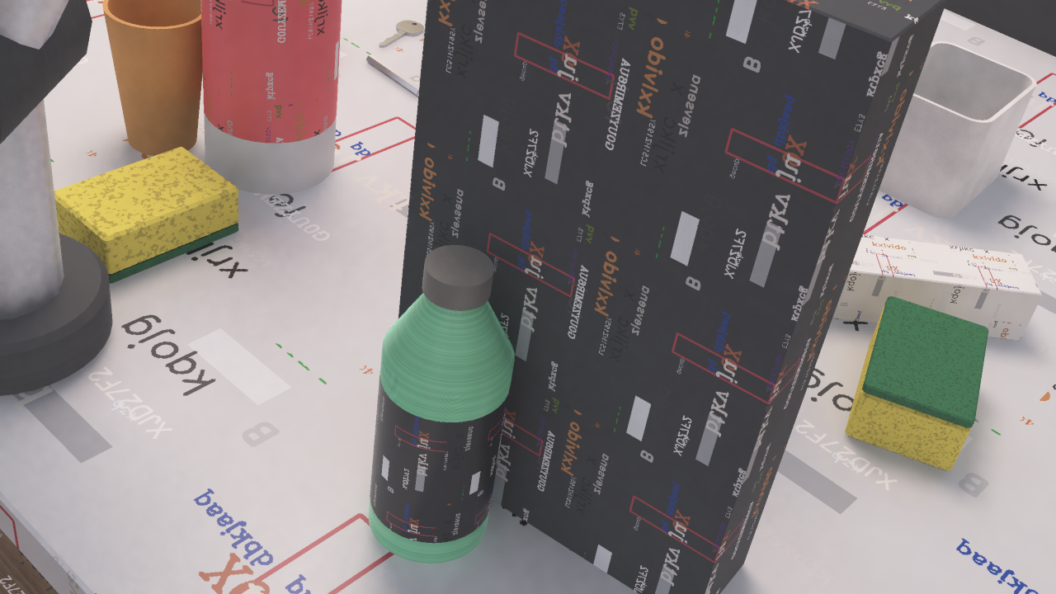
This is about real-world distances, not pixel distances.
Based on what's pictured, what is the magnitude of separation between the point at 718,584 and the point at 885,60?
0.948 ft

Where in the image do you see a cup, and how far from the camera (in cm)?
(157, 70), 81.6 cm

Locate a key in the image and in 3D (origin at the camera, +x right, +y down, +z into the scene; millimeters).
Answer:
(403, 30), at (-104, -222, 1052)

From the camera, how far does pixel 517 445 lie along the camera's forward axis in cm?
62.0

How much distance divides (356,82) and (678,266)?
1.737 feet

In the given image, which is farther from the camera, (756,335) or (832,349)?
(832,349)

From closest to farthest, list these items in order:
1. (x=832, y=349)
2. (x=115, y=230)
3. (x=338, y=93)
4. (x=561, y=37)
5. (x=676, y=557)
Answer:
(x=561, y=37) → (x=676, y=557) → (x=115, y=230) → (x=832, y=349) → (x=338, y=93)

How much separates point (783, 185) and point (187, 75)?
0.496 metres

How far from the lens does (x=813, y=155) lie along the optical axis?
0.452 m

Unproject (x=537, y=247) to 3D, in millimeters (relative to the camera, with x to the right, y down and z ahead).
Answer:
(4, -22, 553)

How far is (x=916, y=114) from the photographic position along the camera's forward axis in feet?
2.989

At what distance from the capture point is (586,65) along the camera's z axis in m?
0.494

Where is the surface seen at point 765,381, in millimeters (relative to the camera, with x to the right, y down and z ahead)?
(96, 34, 511)

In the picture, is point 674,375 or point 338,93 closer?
point 674,375

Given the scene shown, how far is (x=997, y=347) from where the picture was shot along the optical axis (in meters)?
0.817

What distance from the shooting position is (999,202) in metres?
0.966

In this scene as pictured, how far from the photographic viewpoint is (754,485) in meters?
0.569

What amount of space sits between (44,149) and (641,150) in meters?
0.319

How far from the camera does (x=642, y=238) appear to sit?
1.692 feet
